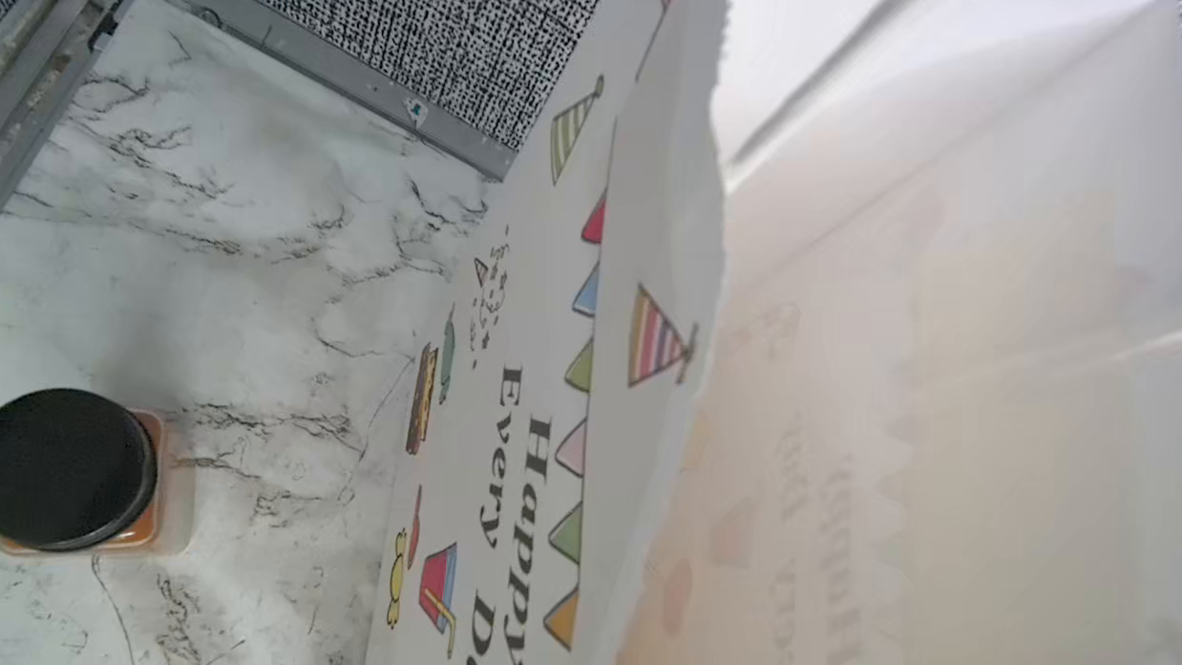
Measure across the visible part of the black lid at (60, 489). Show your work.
Physical size ≈ 4.2 cm
Opposite edges: (60, 389), (60, 550)
Size in the image = 550 − 389 = 161 px
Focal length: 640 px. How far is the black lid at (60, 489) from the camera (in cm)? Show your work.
Distance = focal length × physical size ÷ size in the image = 640 × 4.2 ÷ 161 = 16.7 cm
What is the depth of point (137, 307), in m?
0.287
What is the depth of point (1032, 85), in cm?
11.6
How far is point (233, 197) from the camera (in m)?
0.314
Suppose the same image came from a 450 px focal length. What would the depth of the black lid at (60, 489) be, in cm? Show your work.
Distance = focal length × physical size ÷ size in the image = 450 × 4.2 ÷ 161 = 11.7 cm
